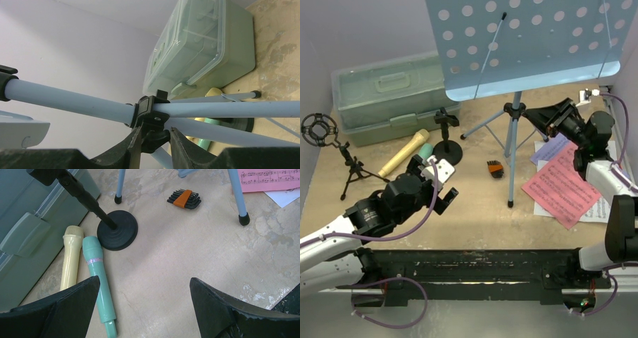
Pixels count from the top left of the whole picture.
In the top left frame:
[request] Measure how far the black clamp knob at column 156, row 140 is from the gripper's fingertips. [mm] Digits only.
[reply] 12
